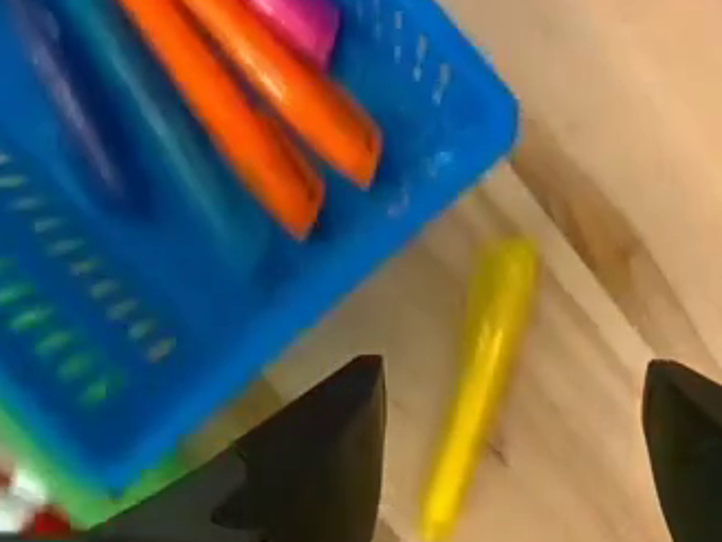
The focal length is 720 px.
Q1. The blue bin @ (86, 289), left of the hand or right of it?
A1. Left.

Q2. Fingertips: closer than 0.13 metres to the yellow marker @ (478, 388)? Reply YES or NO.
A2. YES.

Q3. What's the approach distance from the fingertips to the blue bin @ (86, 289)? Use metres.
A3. 0.066 metres.

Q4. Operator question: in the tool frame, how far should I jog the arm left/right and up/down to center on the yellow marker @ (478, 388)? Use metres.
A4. Left 0.006 metres / down 0.037 metres.

